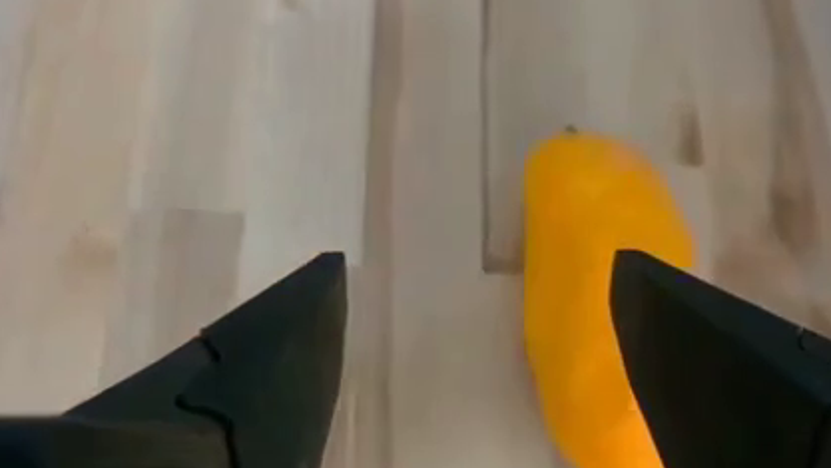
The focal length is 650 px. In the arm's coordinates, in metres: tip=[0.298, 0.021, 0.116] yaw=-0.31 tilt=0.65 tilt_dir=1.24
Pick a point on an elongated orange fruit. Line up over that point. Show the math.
Elongated orange fruit: pixel (602, 210)
Going straight down, the gripper lands at: (457, 331)
Error right in the picture ≈ 0.042 m
Error up in the picture ≈ 0.032 m
Picture right, in the arm's axes = (cos(yaw), sin(yaw)) = (cos(-0.31), sin(-0.31)) = (0.952, -0.305)
Picture up, in the arm's axes = (-sin(yaw), cos(yaw)) = (0.305, 0.952)
Move = error right · picture right + error up · picture up = 0.042 · (0.952, -0.305) + 0.032 · (0.305, 0.952) = (0.050, 0.018) m
Goal = tip + move = (0.298, 0.021) + (0.050, 0.018) = (0.348, 0.039) m
Length of the move = √(0.050² + 0.018²) = 0.053 m
Lined up before moving (within 0.02 m)? 0.053 ≥ 0.02, so no
